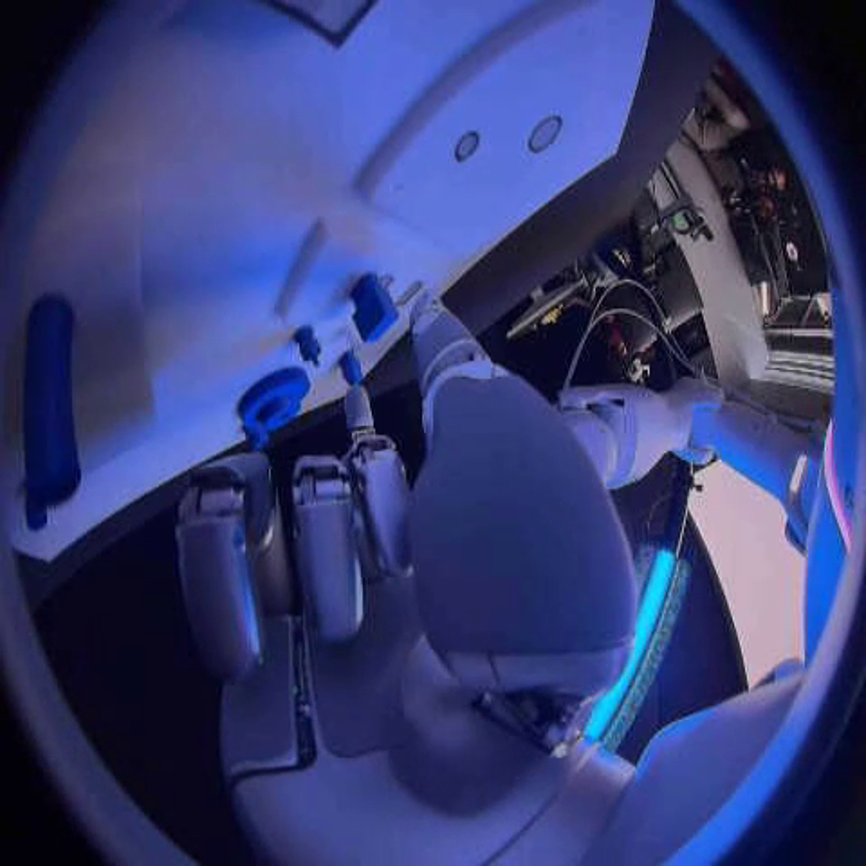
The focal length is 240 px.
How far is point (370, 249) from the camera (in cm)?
11.0
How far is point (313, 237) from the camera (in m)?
0.08
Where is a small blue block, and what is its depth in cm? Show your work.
Location: (374, 304)
Edges: (361, 279), (383, 334)
Size in pixels = √((383 − 361)² + (334 − 279)²) = 59 px
True size ≈ 3.1 cm
Depth = focal length × true size / size in pixels = 240 × 3.1 / 59 = 12.6 cm
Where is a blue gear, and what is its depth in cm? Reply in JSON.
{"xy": [271, 397], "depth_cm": 15.8}
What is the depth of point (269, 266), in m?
0.08
